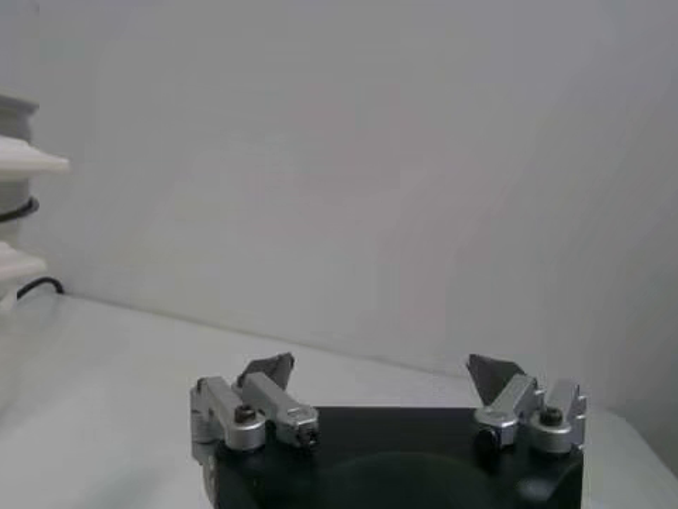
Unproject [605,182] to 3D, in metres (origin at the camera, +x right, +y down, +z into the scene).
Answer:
(0.269, -0.072, 0.457)

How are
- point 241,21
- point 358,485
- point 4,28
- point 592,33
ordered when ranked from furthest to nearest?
point 4,28
point 241,21
point 592,33
point 358,485

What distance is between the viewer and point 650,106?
1.438 ft

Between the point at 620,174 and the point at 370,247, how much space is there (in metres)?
0.265

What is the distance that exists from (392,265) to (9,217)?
1.121 feet

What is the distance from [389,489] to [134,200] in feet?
1.699

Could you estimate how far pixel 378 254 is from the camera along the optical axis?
1.683 feet

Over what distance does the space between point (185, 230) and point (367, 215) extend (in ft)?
0.701

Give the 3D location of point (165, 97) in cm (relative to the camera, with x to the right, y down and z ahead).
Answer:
(-19.4, -17.5, 53.3)

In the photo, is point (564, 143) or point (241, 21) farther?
point (241, 21)

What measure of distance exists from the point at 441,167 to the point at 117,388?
36.8cm

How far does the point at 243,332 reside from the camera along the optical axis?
0.553 meters

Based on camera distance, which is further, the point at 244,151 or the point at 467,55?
the point at 244,151

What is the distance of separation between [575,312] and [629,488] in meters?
0.177

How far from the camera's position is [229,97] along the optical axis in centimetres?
52.0

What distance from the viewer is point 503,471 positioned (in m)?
0.131

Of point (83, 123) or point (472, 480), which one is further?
point (83, 123)

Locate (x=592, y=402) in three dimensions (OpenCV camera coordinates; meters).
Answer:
(0.280, 0.163, 0.500)

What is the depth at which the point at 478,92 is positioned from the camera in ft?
1.529

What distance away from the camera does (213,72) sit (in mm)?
519

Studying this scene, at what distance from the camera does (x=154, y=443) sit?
337mm

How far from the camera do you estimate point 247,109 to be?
51.9 cm

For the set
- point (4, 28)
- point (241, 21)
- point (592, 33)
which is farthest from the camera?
point (4, 28)
